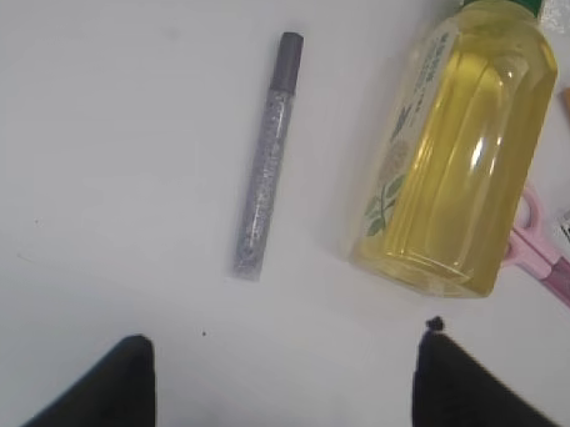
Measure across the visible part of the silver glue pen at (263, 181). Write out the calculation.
Physical size ≈ 12.7 cm
Edge pixels: (244, 277), (293, 33)
Size in the image = √((293 - 244)² + (277 - 33)²) = 249 px
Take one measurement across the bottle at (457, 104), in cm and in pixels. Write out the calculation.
Physical size ≈ 7.0 cm
Edge pixels: (403, 89), (541, 129)
Size in the image = √((541 - 403)² + (129 - 89)²) = 144 px
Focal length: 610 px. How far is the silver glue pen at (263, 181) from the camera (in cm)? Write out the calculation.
Distance from the camera = focal length · physical size / size in the image = 610 · 12.7 / 249 = 31.1 cm
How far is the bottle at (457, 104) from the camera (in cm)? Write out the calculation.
Distance from the camera = focal length · physical size / size in the image = 610 · 7.0 / 144 = 29.7 cm
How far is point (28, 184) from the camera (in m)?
0.29
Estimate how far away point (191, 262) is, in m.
0.30
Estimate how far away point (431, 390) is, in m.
0.11
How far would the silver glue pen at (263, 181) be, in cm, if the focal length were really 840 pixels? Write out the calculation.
Distance from the camera = focal length · physical size / size in the image = 840 · 12.7 / 249 = 42.8 cm
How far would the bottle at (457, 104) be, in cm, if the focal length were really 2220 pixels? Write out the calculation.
Distance from the camera = focal length · physical size / size in the image = 2220 · 7.0 / 144 = 107.9 cm
